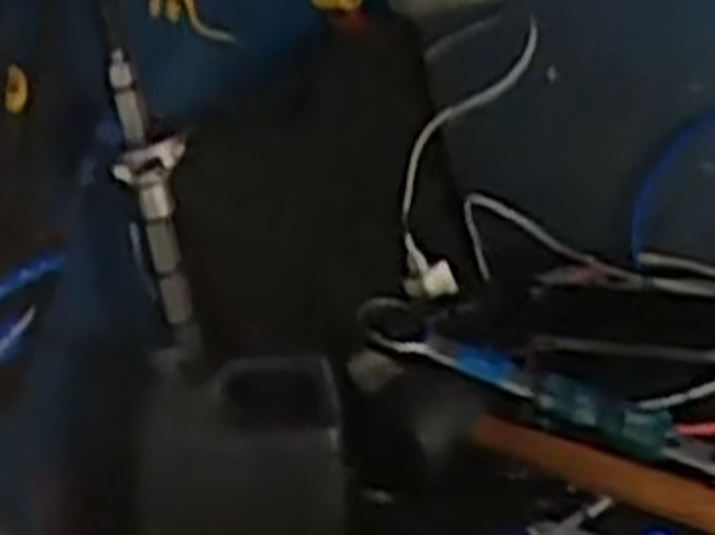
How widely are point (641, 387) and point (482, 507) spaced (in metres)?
0.145

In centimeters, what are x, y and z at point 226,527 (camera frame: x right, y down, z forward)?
(-8.1, 16.0, 89.5)

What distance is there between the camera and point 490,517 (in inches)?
37.34

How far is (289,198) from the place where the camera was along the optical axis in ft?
3.413

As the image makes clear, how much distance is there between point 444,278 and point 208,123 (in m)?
0.241

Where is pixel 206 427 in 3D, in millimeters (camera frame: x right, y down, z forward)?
(-90, 96, 867)

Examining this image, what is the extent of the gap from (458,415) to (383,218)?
199 millimetres

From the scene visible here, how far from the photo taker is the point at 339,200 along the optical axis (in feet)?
3.488

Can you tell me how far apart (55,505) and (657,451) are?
1.222ft

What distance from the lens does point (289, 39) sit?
109.1cm

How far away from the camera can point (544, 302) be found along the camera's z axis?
1129mm

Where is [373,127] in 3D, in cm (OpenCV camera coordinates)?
(1.2, -10.8, 112.8)

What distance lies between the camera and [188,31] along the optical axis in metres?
0.960

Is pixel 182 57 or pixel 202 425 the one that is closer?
pixel 202 425

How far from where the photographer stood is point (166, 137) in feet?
2.727

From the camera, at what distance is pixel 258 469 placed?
876 millimetres

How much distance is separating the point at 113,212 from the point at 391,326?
0.794ft

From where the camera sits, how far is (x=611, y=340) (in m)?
1.059

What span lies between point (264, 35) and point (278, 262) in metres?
0.166
